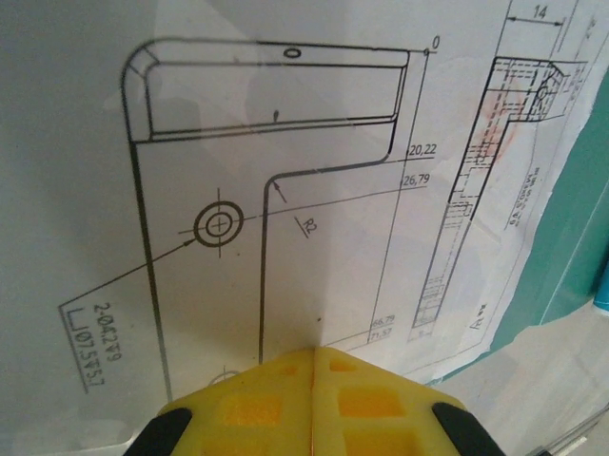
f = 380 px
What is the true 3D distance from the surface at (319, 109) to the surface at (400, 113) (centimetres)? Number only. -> 1.7
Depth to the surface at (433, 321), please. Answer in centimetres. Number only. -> 11.4
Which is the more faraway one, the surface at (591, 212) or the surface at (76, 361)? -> surface at (591, 212)
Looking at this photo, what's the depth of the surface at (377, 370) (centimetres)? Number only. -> 7.7
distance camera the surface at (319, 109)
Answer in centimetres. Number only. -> 6.2
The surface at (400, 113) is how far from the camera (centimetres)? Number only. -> 7.0
